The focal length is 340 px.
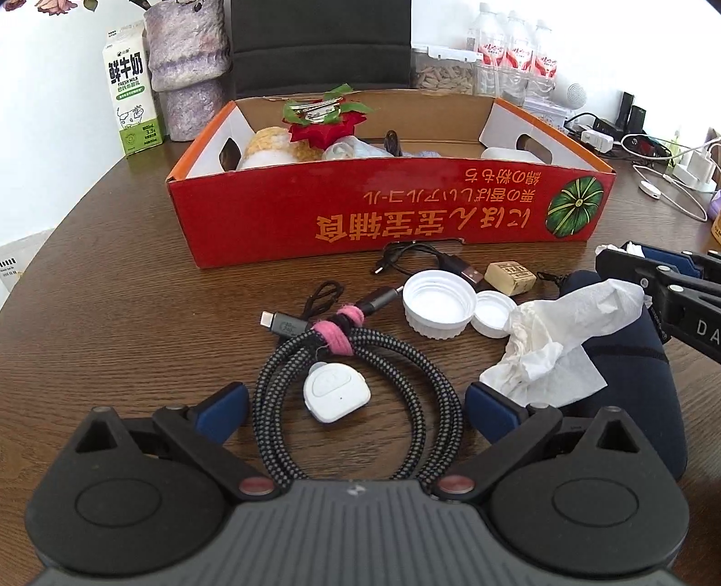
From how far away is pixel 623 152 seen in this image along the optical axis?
19.15 inches

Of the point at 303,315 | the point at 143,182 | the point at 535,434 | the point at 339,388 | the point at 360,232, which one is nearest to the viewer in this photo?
the point at 535,434

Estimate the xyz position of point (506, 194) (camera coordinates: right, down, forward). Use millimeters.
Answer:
(99, -67, 210)

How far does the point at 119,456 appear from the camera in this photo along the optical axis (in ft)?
0.179

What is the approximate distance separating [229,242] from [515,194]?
7.65 inches

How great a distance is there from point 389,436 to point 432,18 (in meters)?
0.630

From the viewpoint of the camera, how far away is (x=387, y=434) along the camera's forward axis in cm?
14.2

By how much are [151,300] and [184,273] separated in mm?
32

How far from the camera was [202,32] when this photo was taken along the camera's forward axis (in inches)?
13.27

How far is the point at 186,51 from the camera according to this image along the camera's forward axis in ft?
1.121

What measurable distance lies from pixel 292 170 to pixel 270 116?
23.2cm

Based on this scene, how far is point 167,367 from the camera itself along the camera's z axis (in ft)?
0.539

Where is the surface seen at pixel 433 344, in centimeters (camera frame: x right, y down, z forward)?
(3.9, 2.7, 17.8)

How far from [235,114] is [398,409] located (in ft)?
1.110

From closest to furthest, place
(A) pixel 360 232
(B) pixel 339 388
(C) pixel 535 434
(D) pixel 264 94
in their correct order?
(C) pixel 535 434 → (B) pixel 339 388 → (A) pixel 360 232 → (D) pixel 264 94

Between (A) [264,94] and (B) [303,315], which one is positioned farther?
(A) [264,94]

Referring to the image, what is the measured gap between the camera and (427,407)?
0.150 metres

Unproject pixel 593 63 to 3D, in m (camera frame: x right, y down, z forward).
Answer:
(0.503, -0.501, 0.476)

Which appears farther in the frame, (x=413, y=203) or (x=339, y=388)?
(x=413, y=203)

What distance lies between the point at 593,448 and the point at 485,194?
0.180 metres

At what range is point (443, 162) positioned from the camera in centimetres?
18.7

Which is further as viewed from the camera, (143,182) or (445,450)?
(143,182)

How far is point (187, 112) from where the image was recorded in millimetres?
420
